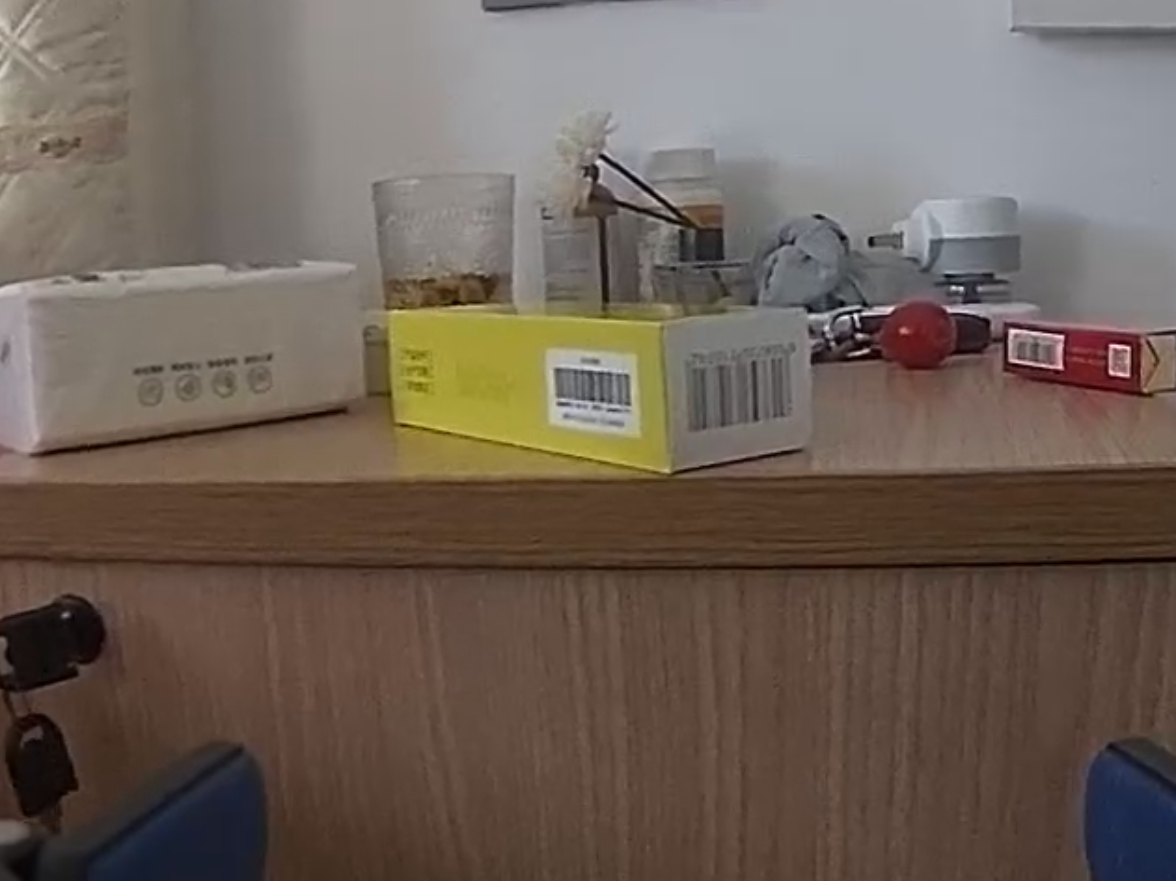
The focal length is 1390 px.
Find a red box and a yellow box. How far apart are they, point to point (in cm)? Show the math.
Red box: pixel (1052, 354), depth ≈ 50.8 cm
Yellow box: pixel (638, 388), depth ≈ 36.4 cm
Difference across the image ≈ 15.2 cm
Depth difference = 50.8 − 36.4 = 14.4 cm
Distance = √(difference across the image² + depth difference²) = √(15.2² + 14.4²) = 20.9 cm
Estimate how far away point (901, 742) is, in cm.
37.0
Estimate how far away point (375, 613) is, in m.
0.389
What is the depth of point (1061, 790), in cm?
36.5
